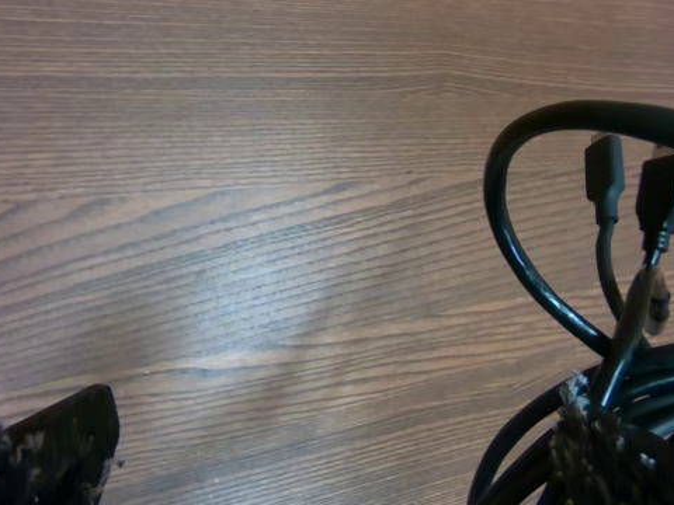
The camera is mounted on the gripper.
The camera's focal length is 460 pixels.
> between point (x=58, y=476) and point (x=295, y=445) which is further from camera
point (x=295, y=445)
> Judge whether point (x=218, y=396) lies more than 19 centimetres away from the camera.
yep
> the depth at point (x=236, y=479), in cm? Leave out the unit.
31.4
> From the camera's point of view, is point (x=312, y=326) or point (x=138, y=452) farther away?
point (x=312, y=326)
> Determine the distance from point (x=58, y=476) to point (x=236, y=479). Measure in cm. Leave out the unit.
26.4
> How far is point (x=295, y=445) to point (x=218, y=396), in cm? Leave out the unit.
6.7
